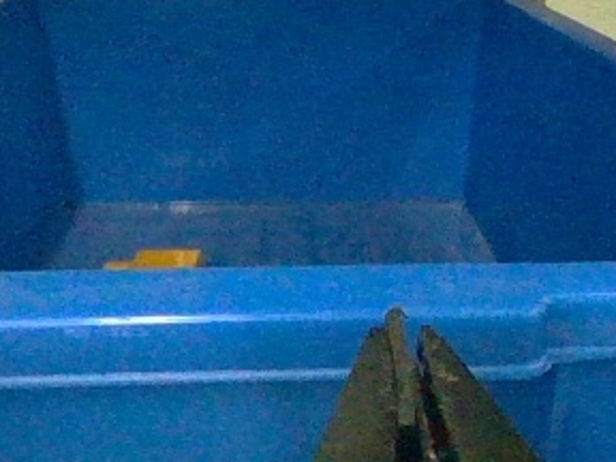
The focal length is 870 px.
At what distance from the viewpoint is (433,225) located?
622 millimetres

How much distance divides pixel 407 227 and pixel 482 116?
0.096 meters

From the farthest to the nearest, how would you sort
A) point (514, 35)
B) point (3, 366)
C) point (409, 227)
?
point (409, 227) > point (514, 35) > point (3, 366)

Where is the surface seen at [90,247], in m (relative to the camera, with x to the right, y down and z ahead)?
(-0.149, 0.010, 0.599)

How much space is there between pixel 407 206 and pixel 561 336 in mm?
476

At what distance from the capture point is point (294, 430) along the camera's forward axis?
19.0 centimetres

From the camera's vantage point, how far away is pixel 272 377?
6.87 inches

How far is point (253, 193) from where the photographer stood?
0.662 metres

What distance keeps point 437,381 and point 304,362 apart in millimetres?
89

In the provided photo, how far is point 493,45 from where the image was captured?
586mm

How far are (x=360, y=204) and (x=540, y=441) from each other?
1.522 ft

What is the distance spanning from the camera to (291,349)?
17.2cm

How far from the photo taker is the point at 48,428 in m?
0.190

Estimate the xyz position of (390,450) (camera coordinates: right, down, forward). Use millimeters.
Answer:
(7, 19, 77)

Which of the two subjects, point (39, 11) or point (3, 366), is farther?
point (39, 11)

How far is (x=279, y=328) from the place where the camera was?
0.171 meters

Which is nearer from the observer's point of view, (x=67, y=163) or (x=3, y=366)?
(x=3, y=366)

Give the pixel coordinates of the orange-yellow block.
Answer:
(152,257)
